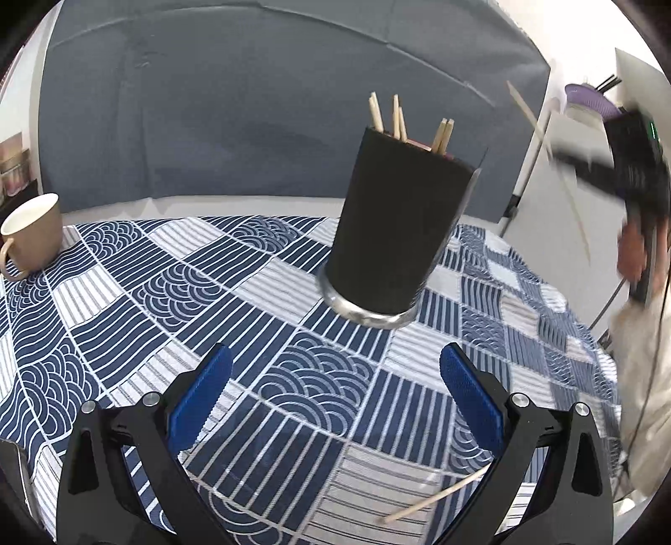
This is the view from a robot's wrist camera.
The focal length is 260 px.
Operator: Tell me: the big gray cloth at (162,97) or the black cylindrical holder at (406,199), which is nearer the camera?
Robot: For the big gray cloth at (162,97) versus the black cylindrical holder at (406,199), closer to the camera is the black cylindrical holder.
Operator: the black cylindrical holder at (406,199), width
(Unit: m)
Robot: Side to side, the width of the black cylindrical holder at (406,199) is about 0.089m.
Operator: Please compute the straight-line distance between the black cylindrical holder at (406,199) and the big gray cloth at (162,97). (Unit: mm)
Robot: Straight-line distance, the black cylindrical holder at (406,199) to the big gray cloth at (162,97): 349mm.
